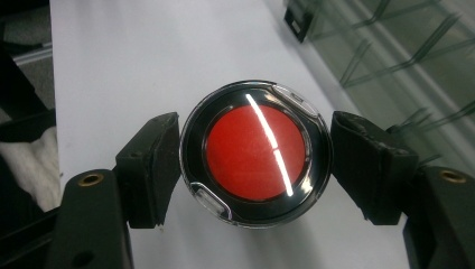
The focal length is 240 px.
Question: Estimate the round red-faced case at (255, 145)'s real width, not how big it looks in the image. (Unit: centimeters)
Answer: 5.5

